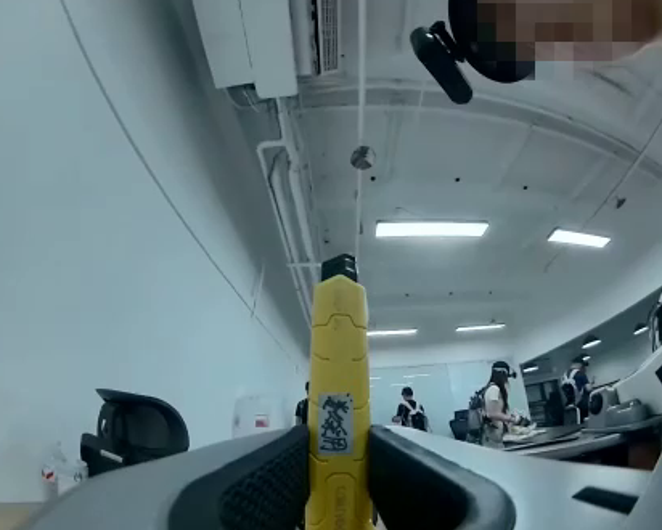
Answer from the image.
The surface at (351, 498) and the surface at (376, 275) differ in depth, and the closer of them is the surface at (351, 498).
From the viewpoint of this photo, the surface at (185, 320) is 1.26 meters away.
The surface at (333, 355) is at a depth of 0.10 meters.
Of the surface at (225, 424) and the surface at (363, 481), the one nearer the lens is the surface at (363, 481).
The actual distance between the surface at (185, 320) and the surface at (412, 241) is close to 3.42 meters.
